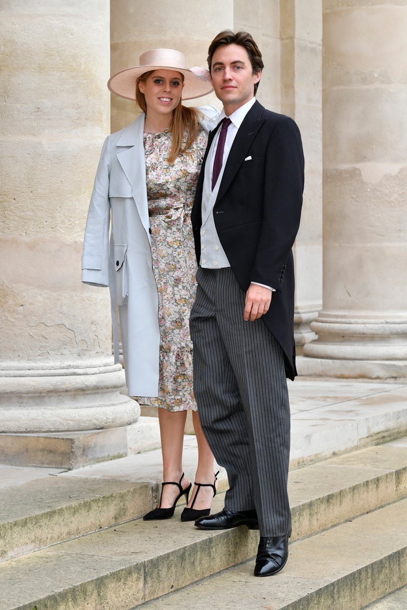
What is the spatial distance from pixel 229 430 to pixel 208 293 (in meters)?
0.60

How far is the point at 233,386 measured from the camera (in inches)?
334

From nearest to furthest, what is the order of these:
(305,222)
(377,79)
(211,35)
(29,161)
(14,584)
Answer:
(14,584)
(29,161)
(211,35)
(377,79)
(305,222)

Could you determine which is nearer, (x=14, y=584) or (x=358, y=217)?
(x=14, y=584)

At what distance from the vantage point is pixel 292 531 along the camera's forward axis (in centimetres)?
981

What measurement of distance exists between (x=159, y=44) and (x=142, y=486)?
17.0 ft

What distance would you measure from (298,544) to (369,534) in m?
0.59

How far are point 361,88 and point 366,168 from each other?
2.49 feet

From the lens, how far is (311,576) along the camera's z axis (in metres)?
8.54

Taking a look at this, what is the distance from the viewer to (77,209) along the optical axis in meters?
10.8

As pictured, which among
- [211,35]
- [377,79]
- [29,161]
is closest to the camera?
[29,161]

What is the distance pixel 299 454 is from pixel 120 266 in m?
3.18

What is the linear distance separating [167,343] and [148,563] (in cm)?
136

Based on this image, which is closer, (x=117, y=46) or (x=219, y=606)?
(x=219, y=606)

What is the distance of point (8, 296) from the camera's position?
10743mm

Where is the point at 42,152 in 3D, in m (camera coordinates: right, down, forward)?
(-0.89, -0.84, 10.71)

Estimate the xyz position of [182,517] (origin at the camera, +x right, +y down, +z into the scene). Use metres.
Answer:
(-0.10, 0.98, 9.01)

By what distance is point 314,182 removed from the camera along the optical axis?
23.3 meters

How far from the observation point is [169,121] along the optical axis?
29.8ft

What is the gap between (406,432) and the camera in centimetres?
1450

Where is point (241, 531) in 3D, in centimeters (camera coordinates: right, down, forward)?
(17, 104, 895)

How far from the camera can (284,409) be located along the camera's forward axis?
325 inches
